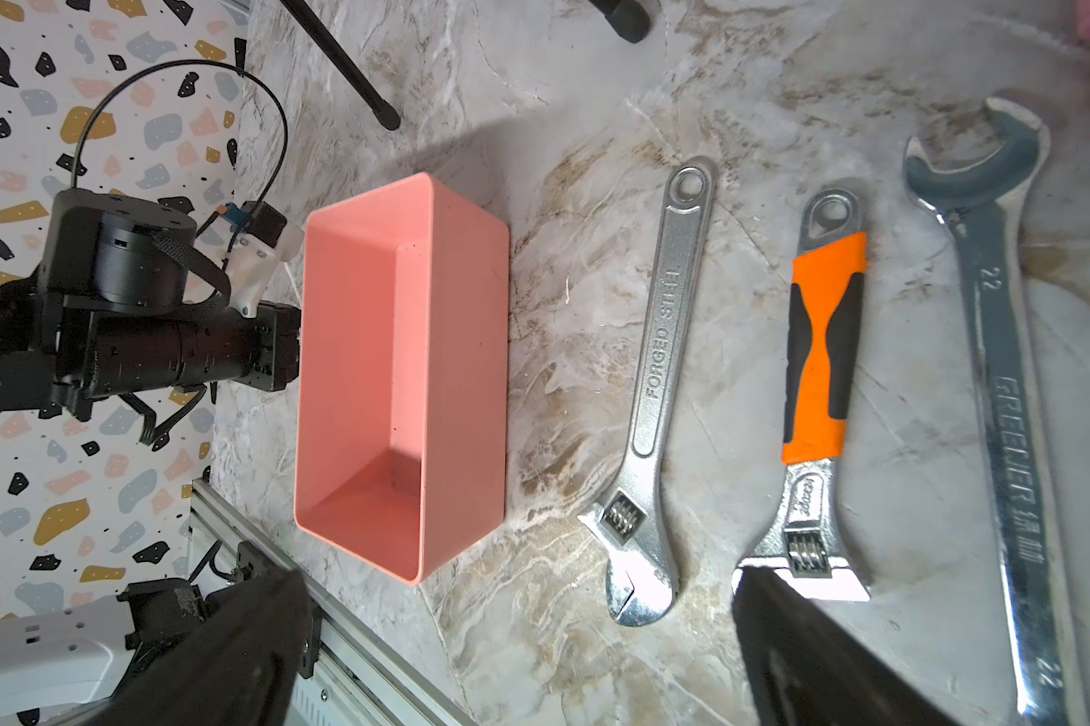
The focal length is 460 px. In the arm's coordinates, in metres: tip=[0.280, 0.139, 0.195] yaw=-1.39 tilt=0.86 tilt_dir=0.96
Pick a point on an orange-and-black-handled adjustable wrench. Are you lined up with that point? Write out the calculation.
Orange-and-black-handled adjustable wrench: pixel (800, 548)
Spot straight below the gripper: (748, 469)
Gap right in the picture: about 0.024 m
Gap up in the picture: about -0.030 m
Picture right, in the arm's axes = (cos(yaw), sin(yaw)) = (cos(-1.39), sin(-1.39)) = (0.180, -0.984)
Picture up, in the arm's axes = (-sin(yaw), cos(yaw)) = (0.984, 0.180)
Move = gap right * picture right + gap up * picture up = 0.024 * (0.180, -0.984) + (-0.030) * (0.984, 0.180) = (-0.025, -0.029) m
New position = tip + move = (0.280, 0.139) + (-0.025, -0.029) = (0.255, 0.110) m
Distance to move = sqrt((-0.025)^2 + (-0.029)^2) = 0.038 m
Lined up (within 0.02 m)? 0.038 >= 0.02, so no
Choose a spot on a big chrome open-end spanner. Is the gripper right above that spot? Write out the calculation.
Big chrome open-end spanner: pixel (976, 196)
Spot straight below the gripper: (748, 469)
Gap right in the picture: about 0.092 m
Gap up in the picture: about 0.112 m
Picture right, in the arm's axes = (cos(yaw), sin(yaw)) = (cos(-1.39), sin(-1.39)) = (0.180, -0.984)
Picture up, in the arm's axes = (-sin(yaw), cos(yaw)) = (0.984, 0.180)
Move = gap right * picture right + gap up * picture up = 0.092 * (0.180, -0.984) + 0.112 * (0.984, 0.180) = (0.127, -0.070) m
New position = tip + move = (0.280, 0.139) + (0.127, -0.070) = (0.407, 0.069) m
Distance to move = sqrt(0.127^2 + (-0.070)^2) = 0.145 m
Lined up (within 0.02 m)? 0.145 >= 0.02, so no
